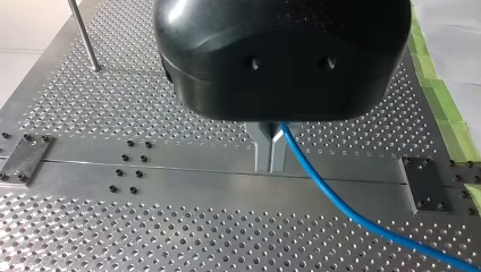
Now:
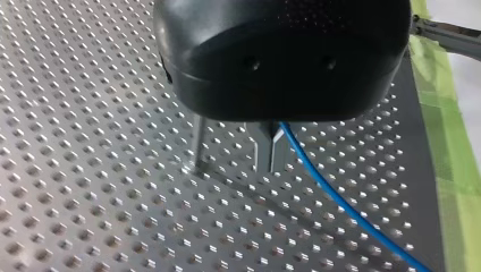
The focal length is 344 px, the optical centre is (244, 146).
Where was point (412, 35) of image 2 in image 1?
[474, 188]
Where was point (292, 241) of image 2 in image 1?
out of view
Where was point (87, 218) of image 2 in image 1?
out of view
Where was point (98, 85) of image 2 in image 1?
out of view
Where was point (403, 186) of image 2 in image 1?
out of view
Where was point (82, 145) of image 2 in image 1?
out of view
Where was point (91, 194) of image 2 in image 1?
out of view
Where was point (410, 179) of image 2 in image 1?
out of view
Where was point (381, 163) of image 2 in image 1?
out of view
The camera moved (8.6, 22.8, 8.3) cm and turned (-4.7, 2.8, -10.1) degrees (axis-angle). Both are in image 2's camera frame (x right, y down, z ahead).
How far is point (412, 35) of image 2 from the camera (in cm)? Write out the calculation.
In image 1: (474, 188)
Lens distortion: small
Without the rotation = (474, 188) rotated by (4.7, -2.8, 10.1) degrees = (440, 195)
Disparity in y = 195 - 35 = 160 px
Pixels from centre = 195 - 146 = 49 px
Depth = (focal length * move down - pixels from centre * move ahead) / disparity = (344 * 22.8 - 49 * 8.3) / 160 = (7843.2 - 406.7) / 160 = 7436.5 / 160 = 46.5 cm
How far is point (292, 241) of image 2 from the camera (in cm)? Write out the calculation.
In image 1: out of view, so can't triangulate
Depth by eye: about 27.6 cm
